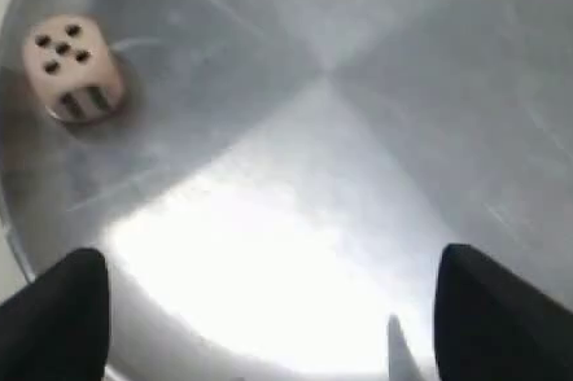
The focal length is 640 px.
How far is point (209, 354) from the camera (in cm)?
20.8
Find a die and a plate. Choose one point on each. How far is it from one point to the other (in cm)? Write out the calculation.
Die: at (73, 68), depth ~ 23.2 cm
Plate: at (357, 53), depth ~ 24.7 cm
Offset in the image plane ~ 10.6 cm
Depth offset = 24.7 - 23.2 = 1.5 cm
Distance = sqrt(offset in the image plane**2 + depth offset**2) = sqrt(10.6**2 + 1.5**2) = 10.7 cm
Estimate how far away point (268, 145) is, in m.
0.24
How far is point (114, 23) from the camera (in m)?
0.27
